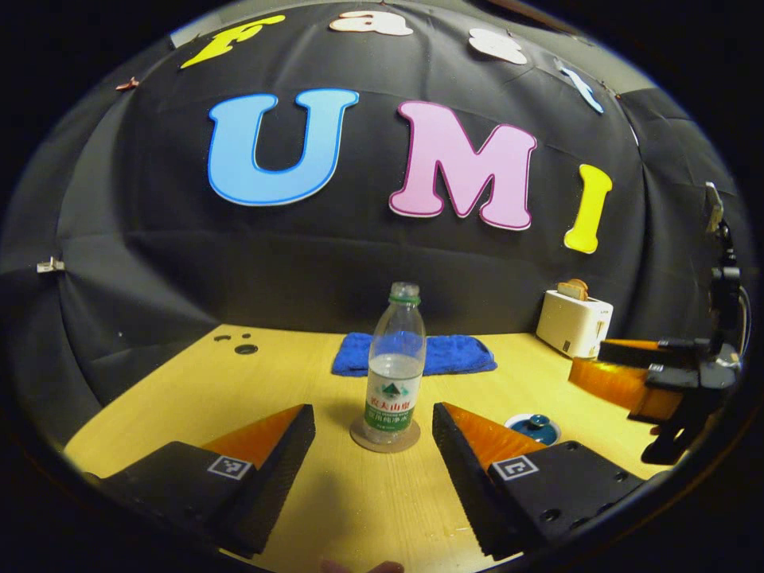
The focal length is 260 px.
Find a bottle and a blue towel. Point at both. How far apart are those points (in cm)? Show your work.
Bottle: at (397, 343), depth ≈ 24.8 cm
Blue towel: at (458, 355), depth ≈ 52.0 cm
Offset across the image ≈ 18.5 cm
Depth offset = 52.0 − 24.8 = 27.2 cm
Total distance = √(offset across the image² + depth offset²) = √(18.5² + 27.2²) = 32.9 cm
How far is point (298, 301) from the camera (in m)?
0.60
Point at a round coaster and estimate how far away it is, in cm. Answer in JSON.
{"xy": [411, 434], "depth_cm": 29.4}
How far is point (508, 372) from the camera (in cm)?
46.9
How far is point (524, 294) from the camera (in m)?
0.62
